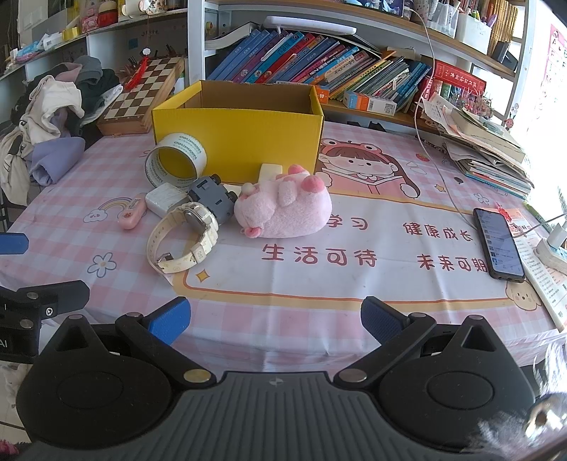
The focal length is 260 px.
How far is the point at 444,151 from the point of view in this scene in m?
0.594

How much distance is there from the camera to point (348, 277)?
0.279 m

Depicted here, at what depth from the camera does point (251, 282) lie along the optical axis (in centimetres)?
26.7

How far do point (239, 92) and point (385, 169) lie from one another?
1.083ft

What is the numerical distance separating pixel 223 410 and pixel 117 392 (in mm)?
24

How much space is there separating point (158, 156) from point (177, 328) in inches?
12.75

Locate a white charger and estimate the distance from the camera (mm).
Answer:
(164, 202), 310 mm

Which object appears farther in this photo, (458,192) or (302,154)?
(458,192)

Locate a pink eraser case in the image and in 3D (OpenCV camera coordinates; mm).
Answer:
(131, 213), at (-181, -29, 302)

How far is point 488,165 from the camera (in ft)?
1.535

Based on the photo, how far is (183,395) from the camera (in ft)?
0.147

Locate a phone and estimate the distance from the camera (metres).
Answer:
[498, 245], 0.315 metres

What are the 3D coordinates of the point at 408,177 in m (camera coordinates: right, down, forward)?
(0.260, -0.113, 0.457)

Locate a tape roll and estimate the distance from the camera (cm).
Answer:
[175, 163], 37.4 cm

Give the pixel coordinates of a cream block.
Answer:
(269, 172)

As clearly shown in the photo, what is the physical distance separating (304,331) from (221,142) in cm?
26.4

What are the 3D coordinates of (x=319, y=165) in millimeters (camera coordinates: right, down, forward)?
(81, -124, 453)

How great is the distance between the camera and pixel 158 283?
255 mm

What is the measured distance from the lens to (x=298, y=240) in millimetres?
314

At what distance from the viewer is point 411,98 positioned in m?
0.637

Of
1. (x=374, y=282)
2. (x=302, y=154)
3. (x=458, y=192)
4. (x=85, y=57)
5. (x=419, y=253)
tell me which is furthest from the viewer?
(x=85, y=57)

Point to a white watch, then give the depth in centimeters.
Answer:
[186,239], 30.3 centimeters
